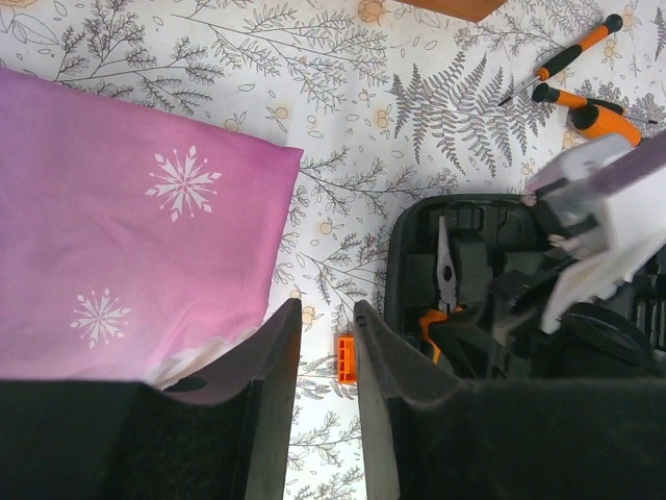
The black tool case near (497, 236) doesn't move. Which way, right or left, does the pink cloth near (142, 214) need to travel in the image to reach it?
Right.
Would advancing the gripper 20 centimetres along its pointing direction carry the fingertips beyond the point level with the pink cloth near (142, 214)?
Yes.
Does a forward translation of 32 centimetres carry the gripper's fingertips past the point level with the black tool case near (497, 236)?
Yes.
